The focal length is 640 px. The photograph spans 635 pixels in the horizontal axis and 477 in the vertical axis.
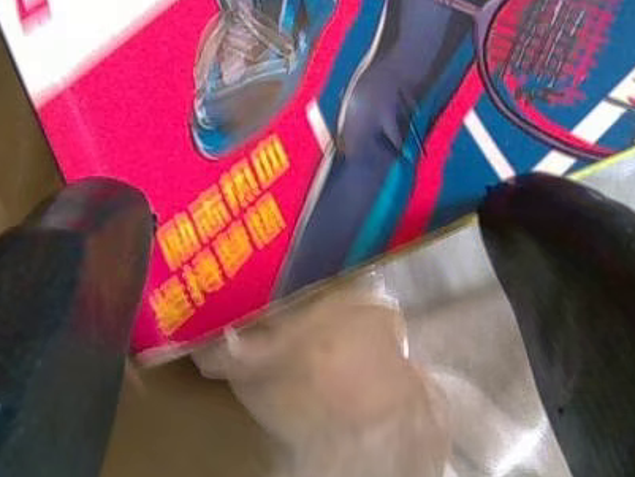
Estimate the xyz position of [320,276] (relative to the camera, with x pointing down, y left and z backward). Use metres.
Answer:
(0.007, 0.000, -0.111)

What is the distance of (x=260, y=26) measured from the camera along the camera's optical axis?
11.5 cm

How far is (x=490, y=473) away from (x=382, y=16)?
0.086m

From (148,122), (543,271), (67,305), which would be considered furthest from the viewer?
(148,122)

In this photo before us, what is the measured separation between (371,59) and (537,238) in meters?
0.046

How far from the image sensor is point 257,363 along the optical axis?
112 mm

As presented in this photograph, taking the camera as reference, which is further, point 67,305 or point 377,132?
point 377,132

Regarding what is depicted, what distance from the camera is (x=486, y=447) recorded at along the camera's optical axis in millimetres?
118

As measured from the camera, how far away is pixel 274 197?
11.2 cm

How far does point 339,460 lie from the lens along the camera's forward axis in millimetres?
116

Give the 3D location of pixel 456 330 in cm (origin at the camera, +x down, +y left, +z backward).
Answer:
(1.7, -2.5, -11.6)

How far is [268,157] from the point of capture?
11.3cm

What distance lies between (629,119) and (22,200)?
116 millimetres

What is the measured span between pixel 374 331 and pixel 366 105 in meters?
0.040

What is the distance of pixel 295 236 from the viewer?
0.112 metres

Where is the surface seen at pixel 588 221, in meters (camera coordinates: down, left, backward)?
(-0.002, -0.034, -0.080)

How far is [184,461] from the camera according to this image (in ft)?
0.411

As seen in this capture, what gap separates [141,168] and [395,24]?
5.2 cm

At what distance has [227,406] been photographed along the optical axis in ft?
0.394

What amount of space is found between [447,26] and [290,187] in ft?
0.136

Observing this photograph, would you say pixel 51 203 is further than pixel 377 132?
No

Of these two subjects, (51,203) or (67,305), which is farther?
(51,203)

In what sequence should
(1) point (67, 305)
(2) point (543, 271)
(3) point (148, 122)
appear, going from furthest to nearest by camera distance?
(3) point (148, 122)
(2) point (543, 271)
(1) point (67, 305)
